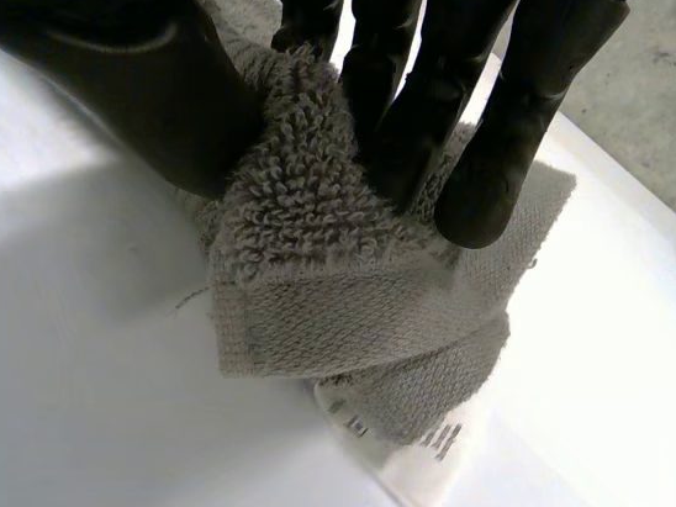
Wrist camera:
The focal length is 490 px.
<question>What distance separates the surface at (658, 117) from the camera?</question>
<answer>55.9 cm</answer>
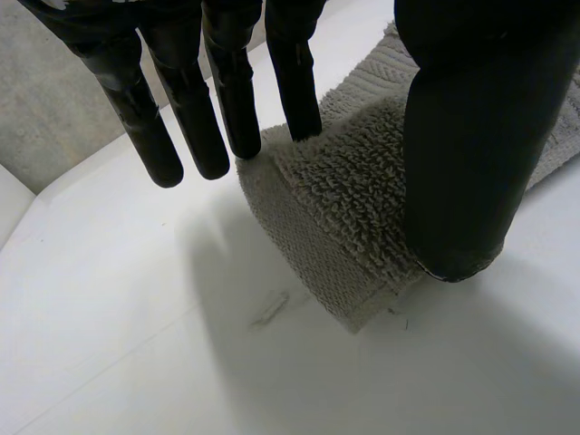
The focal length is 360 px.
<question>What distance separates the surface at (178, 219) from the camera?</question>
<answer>22.7 cm</answer>
